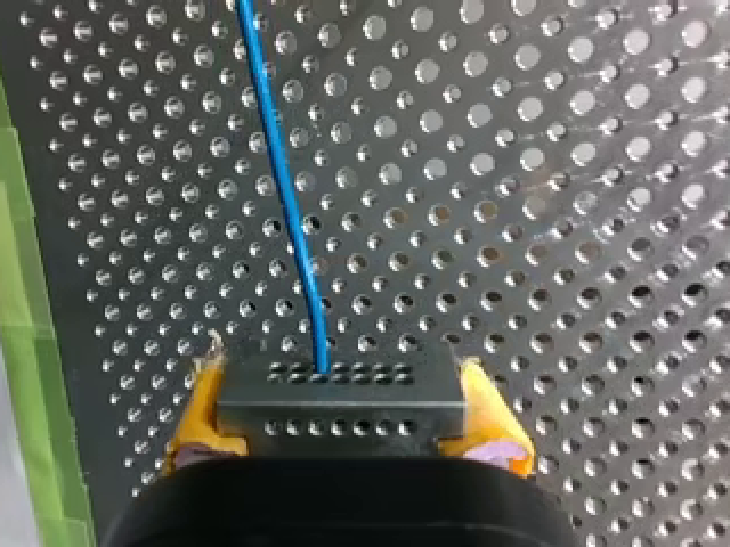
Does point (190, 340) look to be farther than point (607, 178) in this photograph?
Yes

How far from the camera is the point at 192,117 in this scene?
1.052ft

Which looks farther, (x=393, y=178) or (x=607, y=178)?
(x=393, y=178)

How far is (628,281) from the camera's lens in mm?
293

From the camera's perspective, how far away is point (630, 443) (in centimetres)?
31.2

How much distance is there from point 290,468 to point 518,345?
0.242m

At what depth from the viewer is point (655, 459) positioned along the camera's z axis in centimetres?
31.1

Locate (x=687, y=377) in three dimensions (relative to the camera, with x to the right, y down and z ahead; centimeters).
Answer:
(13.6, 4.4, 29.8)

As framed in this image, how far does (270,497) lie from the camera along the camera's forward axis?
79 millimetres

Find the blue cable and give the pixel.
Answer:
(284, 194)

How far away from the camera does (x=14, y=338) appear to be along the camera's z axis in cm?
38.5

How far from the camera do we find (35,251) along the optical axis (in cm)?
36.5

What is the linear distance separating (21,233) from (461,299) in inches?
9.32

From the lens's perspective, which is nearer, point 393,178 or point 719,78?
point 719,78

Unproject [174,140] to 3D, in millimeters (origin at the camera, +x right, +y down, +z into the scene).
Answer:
(-91, -64, 326)

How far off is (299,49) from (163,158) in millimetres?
86

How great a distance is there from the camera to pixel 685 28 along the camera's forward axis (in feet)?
0.866

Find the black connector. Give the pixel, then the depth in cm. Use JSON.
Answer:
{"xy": [341, 399], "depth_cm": 11.2}

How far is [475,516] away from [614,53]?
239 millimetres
